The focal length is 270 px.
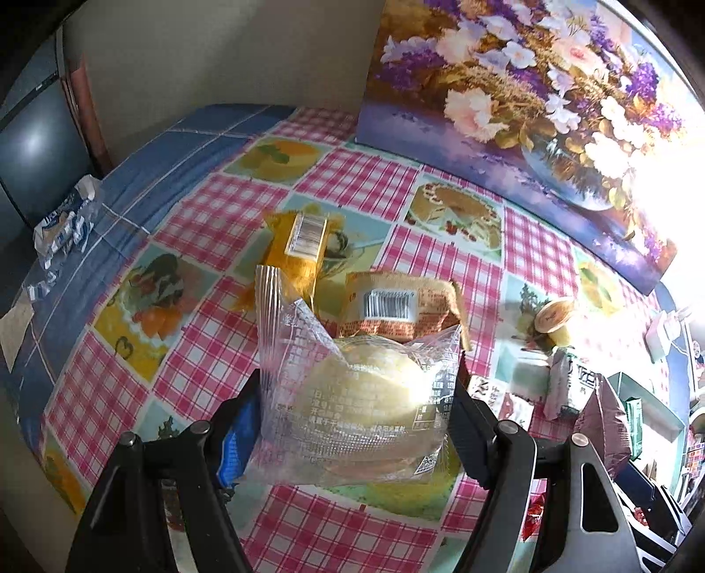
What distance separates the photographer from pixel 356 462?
8.5 cm

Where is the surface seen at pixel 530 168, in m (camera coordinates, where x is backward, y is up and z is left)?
(-0.267, 0.178, -0.237)

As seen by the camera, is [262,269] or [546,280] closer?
[262,269]

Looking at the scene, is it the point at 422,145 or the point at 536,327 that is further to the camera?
the point at 422,145

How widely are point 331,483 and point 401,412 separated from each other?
39 millimetres

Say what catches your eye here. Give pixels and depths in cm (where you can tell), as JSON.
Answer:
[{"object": "crumpled wrapper", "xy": [61, 221]}, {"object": "checked tablecloth", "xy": [211, 221], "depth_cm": 25.3}, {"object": "yellow packet", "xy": [299, 247], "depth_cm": 18.7}, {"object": "orange-brown packet", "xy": [397, 304], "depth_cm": 18.0}, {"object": "clear-wrapped pale bun", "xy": [353, 423]}]

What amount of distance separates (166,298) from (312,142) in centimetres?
28.9

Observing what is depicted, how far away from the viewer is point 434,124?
0.939 ft

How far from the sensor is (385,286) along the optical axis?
183 mm

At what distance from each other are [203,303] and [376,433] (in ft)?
0.614

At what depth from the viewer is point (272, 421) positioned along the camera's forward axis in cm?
8.9

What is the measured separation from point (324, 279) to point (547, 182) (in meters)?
0.324

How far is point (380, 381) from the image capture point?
86 millimetres

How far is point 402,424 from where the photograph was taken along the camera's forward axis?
0.277ft

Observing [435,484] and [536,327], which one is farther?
[536,327]

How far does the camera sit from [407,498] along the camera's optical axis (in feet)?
0.477

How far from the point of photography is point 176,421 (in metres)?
0.157

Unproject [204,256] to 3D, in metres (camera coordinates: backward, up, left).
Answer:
(-0.230, 0.044, 0.141)
